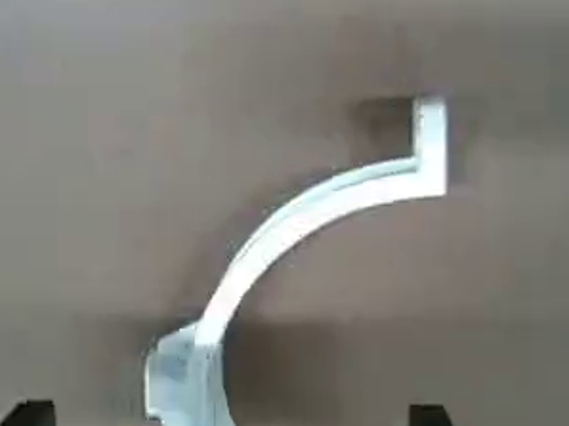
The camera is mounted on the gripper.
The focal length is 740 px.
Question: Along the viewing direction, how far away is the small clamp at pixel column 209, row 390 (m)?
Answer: 0.189 m

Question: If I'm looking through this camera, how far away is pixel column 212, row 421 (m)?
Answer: 0.192 m

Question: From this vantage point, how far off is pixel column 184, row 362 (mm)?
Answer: 190 mm

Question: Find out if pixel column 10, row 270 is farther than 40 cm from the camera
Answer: no

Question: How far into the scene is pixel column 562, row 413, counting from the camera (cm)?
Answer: 19.6 cm

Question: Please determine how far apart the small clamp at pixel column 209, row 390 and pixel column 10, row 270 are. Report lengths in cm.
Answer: 6.1 cm

